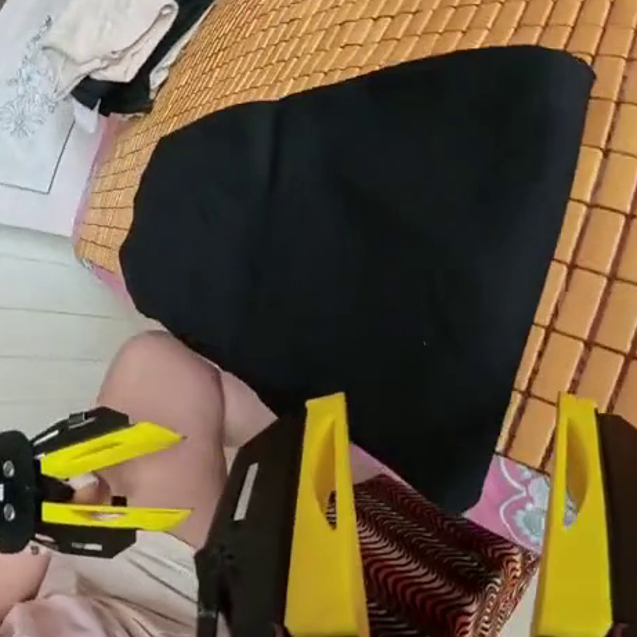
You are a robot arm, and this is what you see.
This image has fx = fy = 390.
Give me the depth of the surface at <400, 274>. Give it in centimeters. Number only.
22.0

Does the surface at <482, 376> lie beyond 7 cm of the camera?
yes

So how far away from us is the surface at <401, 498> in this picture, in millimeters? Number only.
524

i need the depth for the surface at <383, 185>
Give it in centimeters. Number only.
23.8

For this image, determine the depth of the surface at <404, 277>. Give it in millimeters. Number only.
218

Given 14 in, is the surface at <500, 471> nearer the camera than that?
yes

